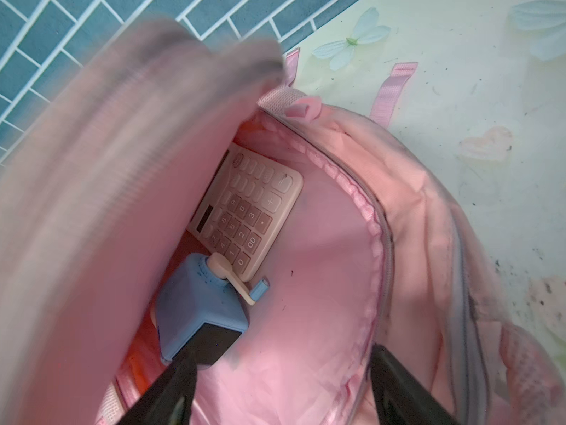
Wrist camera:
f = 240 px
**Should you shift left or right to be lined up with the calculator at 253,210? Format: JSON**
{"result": "left"}

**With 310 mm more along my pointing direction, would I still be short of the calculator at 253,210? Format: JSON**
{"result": false}

